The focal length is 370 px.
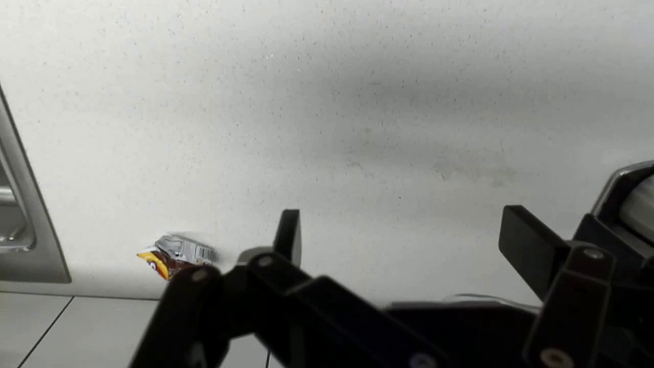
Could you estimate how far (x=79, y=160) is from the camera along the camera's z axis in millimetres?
598

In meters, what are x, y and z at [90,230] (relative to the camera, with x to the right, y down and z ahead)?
(-0.430, 0.090, 0.668)

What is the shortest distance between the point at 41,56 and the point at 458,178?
2.096 feet

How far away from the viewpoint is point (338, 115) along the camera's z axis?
55.6 centimetres

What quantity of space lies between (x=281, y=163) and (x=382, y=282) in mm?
318

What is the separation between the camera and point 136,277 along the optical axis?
727 millimetres

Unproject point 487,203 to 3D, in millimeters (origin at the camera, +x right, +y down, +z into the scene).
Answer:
(267, 40, 633)

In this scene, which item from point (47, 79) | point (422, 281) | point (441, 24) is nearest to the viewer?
point (441, 24)

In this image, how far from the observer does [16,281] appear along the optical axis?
2.413 ft

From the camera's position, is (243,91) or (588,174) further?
(588,174)

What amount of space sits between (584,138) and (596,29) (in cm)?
16.2

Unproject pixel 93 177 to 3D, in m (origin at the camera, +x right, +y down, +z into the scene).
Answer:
(-0.390, -0.004, 0.613)

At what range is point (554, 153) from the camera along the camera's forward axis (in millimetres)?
586

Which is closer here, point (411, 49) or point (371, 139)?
point (411, 49)

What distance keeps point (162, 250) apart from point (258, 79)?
0.333 meters

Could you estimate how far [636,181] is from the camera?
0.593 m

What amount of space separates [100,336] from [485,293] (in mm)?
732

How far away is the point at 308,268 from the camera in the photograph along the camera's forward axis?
0.711 m

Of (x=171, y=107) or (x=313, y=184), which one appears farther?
(x=313, y=184)

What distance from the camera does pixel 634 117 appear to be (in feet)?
1.824

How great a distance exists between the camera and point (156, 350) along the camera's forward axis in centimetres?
8.0

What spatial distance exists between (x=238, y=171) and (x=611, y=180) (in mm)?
604

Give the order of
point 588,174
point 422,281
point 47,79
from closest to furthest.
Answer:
point 47,79
point 588,174
point 422,281
